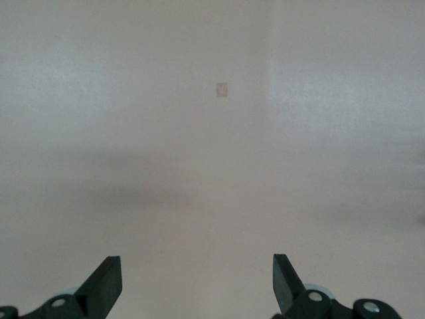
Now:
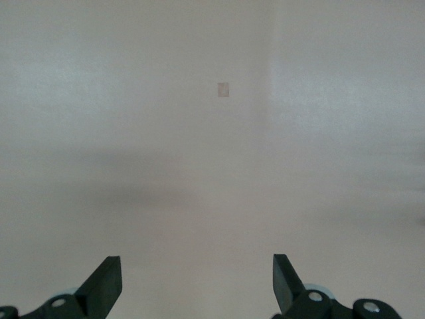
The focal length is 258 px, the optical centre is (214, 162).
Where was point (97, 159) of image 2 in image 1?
[96, 159]
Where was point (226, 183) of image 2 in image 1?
[225, 183]
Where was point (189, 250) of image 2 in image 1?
[188, 250]
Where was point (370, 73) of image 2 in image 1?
[369, 72]
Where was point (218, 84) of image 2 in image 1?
[217, 84]
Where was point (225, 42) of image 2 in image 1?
[223, 42]
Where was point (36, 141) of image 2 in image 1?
[35, 142]
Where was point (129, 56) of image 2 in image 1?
[127, 57]
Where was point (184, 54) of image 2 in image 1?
[182, 54]
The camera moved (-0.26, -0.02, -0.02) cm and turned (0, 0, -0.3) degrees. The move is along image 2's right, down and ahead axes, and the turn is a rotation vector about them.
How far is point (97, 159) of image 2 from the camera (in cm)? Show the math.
Match in image 1: (96, 159)
Lens distortion: small
Without the rotation = (96, 159) rotated by (0, 0, 0.3) degrees = (96, 158)
Parallax in x = 96 - 97 = -1 px, too small to triangulate
Depth ≈ 57.3 cm
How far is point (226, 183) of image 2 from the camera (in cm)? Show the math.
Match in image 1: (225, 183)
Lens distortion: small
Without the rotation = (225, 183) rotated by (0, 0, 0.3) degrees = (225, 183)
Parallax in x = 225 - 226 = -1 px, too small to triangulate
Depth ≈ 57.6 cm
